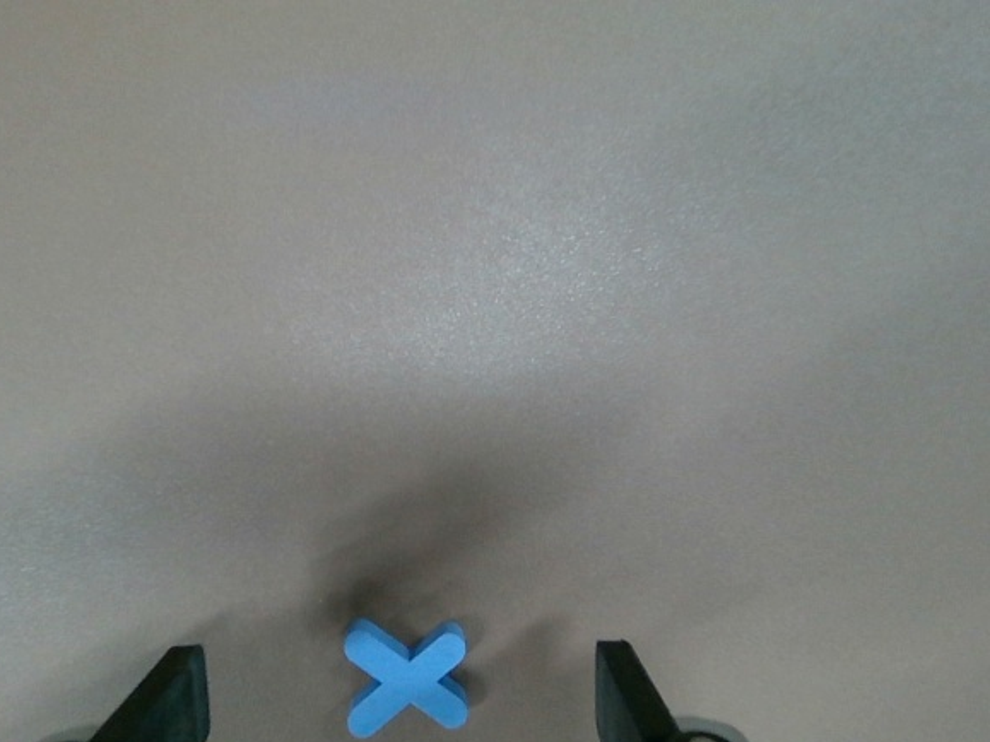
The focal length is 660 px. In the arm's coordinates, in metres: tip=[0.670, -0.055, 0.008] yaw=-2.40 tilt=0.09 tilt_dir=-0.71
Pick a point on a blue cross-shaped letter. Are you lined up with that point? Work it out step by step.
Blue cross-shaped letter: pixel (406, 676)
Spot straight below the gripper: (404, 643)
Offset right in the picture ≈ 0.000 m
Offset up in the picture ≈ -0.008 m
Picture right, in the arm's axes = (cos(yaw), sin(yaw)) = (cos(-2.40), sin(-2.40)) = (-0.737, -0.675)
Picture up, in the arm's axes = (-sin(yaw), cos(yaw)) = (0.675, -0.737)
Move = offset right * picture right + offset up * picture up = 0.000 * (-0.737, -0.675) + (-0.008) * (0.675, -0.737) = (-0.005, 0.006) m
Goal = tip + move = (0.670, -0.055) + (-0.005, 0.006) = (0.665, -0.049) m
Distance to move = sqrt((-0.005)^2 + 0.006^2) = 0.008 m
Lined up (within 0.02 m)? 0.008 < 0.02, so yes
